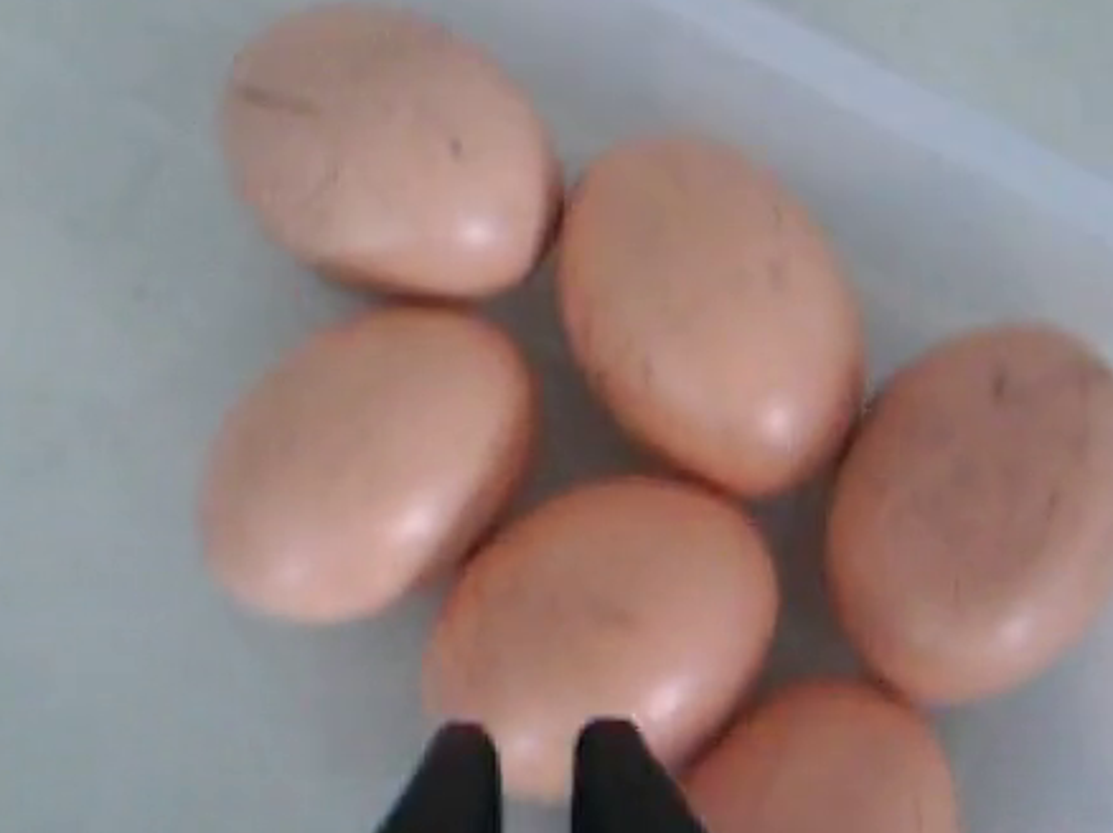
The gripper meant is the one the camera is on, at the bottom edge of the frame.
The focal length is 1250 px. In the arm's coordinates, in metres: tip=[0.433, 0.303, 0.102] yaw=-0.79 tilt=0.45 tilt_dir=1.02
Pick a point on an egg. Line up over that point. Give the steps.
Egg: pixel (600, 631)
Where the gripper would land: (572, 737)
Offset right in the picture ≈ 0.005 m
Offset up in the picture ≈ 0.015 m
Picture right, in the arm's axes = (cos(yaw), sin(yaw)) = (cos(-0.79), sin(-0.79)) = (0.704, -0.710)
Picture up, in the arm's axes = (-sin(yaw), cos(yaw)) = (0.710, 0.704)
Move = offset right × picture right + offset up × picture up = 0.005 × (0.704, -0.710) + 0.015 × (0.710, 0.704) = (0.014, 0.007) m
Goal = tip + move = (0.433, 0.303) + (0.014, 0.007) = (0.447, 0.310) m
Length of the move = √(0.014² + 0.007²) = 0.016 m
Lined up to begin with (within 0.02 m)? 0.016 < 0.02, so yes
